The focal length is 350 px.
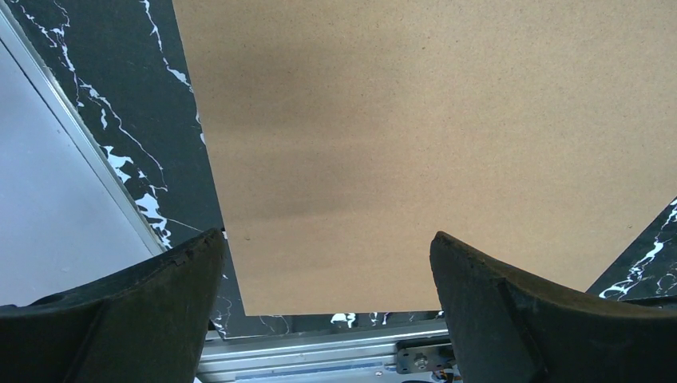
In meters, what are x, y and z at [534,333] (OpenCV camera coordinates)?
(0.043, 0.030, 0.073)

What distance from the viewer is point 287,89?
0.556 ft

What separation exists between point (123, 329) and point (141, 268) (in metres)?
0.024

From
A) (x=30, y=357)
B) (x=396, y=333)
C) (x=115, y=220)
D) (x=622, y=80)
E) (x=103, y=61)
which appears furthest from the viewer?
(x=396, y=333)

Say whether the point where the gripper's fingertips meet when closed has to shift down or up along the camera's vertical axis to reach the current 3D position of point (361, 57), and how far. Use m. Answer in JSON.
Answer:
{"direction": "up", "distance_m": 0.082}

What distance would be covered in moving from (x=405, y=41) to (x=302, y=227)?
0.132 metres

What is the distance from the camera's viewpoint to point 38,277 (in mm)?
197

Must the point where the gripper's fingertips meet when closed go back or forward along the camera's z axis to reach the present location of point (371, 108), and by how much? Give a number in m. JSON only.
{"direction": "forward", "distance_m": 0.030}

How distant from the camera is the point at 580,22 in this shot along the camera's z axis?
0.156m

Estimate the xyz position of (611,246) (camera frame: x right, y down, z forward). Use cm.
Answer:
(21.8, 4.0, 26.6)

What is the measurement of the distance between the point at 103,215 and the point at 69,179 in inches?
1.21

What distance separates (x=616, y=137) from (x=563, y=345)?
193mm

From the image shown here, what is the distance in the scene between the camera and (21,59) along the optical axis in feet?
0.546

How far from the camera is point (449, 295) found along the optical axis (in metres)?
0.125

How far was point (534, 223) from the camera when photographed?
247mm

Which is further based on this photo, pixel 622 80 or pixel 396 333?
pixel 396 333

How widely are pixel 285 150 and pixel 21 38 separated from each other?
126 millimetres

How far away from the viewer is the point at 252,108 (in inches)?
6.89

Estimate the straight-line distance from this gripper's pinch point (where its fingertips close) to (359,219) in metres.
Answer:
0.087

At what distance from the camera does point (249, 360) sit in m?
0.377

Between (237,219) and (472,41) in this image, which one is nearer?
(472,41)

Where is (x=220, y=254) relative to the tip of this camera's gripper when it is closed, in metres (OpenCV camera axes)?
(-0.044, 0.007, -0.006)

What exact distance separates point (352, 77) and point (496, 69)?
0.071 meters

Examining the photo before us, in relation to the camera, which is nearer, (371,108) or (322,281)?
(371,108)

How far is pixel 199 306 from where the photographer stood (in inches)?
4.72

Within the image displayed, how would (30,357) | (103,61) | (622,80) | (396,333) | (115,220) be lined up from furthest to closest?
(396,333)
(115,220)
(622,80)
(103,61)
(30,357)

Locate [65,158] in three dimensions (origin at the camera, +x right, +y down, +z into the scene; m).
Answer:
(-0.177, -0.024, 0.225)
